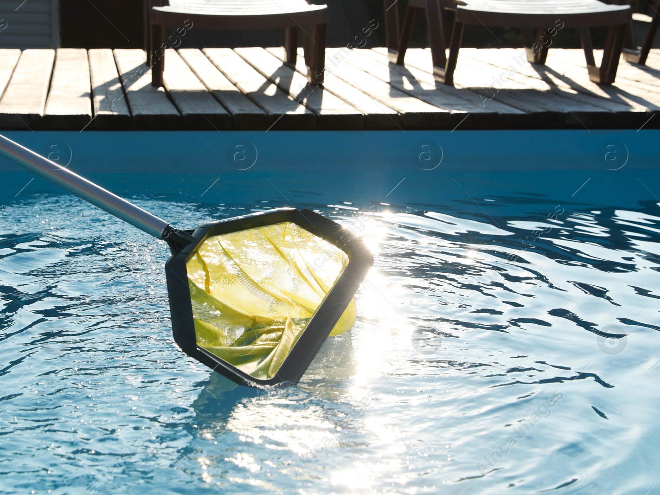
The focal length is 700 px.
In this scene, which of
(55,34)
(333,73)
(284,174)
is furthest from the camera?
(55,34)

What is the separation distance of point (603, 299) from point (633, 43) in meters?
3.69

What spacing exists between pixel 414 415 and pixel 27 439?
88cm

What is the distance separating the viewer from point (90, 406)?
65.2 inches

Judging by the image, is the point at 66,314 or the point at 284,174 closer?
the point at 66,314

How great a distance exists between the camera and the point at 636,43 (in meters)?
5.54

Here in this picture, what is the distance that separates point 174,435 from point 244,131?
2.08m

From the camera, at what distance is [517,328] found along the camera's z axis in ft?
6.85

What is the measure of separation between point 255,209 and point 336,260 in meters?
1.17

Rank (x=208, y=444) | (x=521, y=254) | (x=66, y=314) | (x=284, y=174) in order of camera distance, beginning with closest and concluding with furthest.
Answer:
(x=208, y=444) < (x=66, y=314) < (x=521, y=254) < (x=284, y=174)

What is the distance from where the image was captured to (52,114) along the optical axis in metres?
3.19

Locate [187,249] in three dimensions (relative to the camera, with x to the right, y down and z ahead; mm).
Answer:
(-322, 5, 1579)

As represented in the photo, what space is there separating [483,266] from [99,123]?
1902mm

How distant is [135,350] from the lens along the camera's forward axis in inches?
74.3

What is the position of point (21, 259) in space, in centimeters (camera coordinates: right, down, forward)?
(-108, 4, 243)

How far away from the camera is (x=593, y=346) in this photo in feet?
6.63

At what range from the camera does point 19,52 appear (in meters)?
4.81

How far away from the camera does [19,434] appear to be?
61.1 inches

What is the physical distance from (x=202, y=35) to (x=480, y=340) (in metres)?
7.27

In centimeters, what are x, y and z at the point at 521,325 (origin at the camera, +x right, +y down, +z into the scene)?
(58, 24, 211)

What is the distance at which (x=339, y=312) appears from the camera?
1.62 m

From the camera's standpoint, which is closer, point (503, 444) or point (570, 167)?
point (503, 444)

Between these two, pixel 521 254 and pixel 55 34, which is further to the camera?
pixel 55 34
